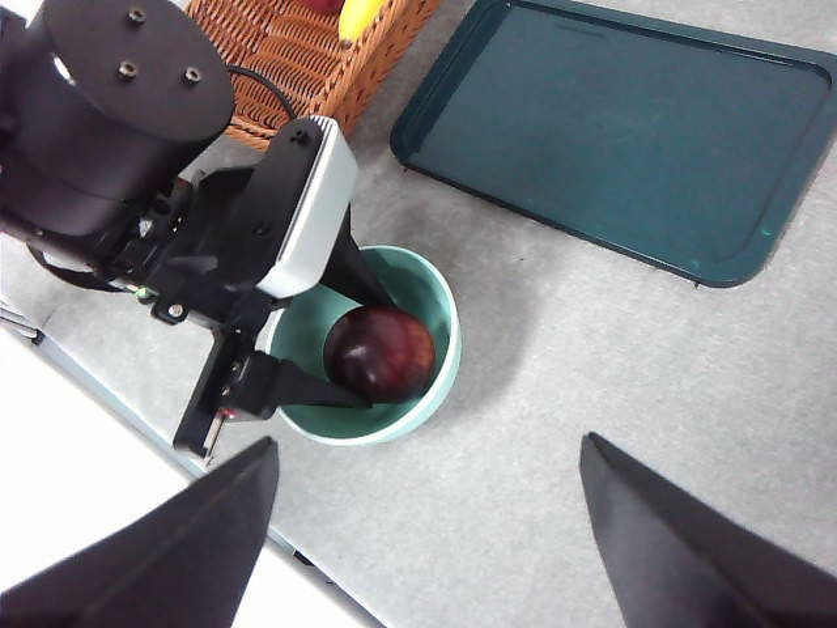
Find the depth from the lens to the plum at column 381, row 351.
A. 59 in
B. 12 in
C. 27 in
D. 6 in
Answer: B
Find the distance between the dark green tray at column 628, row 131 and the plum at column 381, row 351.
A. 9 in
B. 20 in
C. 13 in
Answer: A
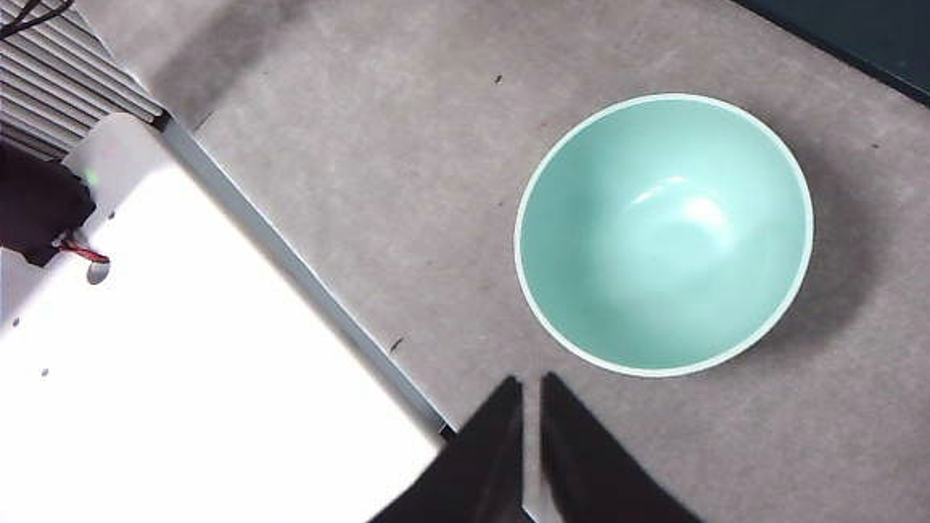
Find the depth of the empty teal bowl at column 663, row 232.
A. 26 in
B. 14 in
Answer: B
